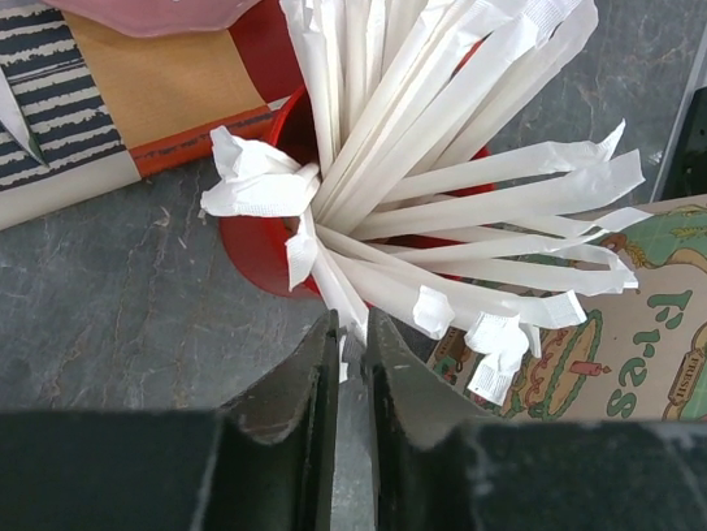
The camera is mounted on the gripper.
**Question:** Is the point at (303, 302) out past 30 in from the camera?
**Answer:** No

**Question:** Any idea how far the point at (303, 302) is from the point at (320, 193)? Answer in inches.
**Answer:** 4.9

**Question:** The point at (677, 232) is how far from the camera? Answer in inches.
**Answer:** 10.2

